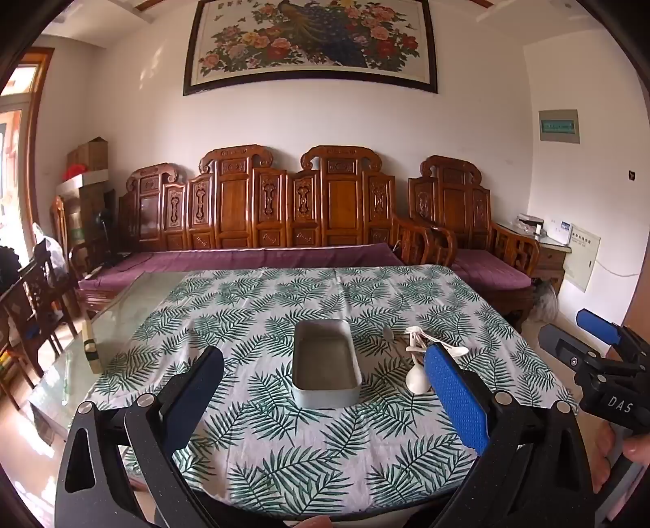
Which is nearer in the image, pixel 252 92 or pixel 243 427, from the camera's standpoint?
pixel 243 427

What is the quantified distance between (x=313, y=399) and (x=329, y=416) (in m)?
0.05

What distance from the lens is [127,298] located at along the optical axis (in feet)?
2.35

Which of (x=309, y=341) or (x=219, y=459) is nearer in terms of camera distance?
(x=219, y=459)

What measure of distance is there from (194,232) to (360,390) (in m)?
1.56

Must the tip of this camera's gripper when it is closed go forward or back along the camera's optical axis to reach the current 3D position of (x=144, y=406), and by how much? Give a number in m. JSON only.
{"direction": "back", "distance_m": 0.071}

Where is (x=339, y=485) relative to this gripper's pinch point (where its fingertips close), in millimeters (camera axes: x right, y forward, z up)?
(21, 135, -266)

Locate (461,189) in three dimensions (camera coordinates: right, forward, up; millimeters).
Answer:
(989, 1533, 632)

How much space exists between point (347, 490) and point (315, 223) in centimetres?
145.5

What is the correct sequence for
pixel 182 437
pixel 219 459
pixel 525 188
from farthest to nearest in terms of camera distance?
pixel 525 188 > pixel 219 459 > pixel 182 437

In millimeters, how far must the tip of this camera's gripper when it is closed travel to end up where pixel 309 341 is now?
459

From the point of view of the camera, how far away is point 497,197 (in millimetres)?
1609

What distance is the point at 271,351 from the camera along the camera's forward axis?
0.54 meters

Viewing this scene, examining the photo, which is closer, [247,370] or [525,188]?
[247,370]

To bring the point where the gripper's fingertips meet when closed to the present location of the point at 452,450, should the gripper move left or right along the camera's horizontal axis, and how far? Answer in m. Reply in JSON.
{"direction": "right", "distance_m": 0.211}

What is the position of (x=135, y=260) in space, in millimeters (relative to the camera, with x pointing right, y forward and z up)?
(-1290, 1351, 107)

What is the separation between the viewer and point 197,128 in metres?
1.36

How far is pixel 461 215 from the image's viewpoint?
1571 millimetres

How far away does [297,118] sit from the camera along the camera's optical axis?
4.563 ft

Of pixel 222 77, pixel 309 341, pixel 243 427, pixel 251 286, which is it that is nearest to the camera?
pixel 243 427

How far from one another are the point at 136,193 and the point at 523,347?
2.35 metres

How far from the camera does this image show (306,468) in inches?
11.58

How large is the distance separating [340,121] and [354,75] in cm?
36.5

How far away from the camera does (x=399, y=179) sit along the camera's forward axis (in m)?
1.57

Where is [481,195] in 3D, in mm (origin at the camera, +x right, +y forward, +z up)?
(1174, 1541, 605)

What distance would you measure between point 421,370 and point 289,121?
1587mm

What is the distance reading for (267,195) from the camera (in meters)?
1.52
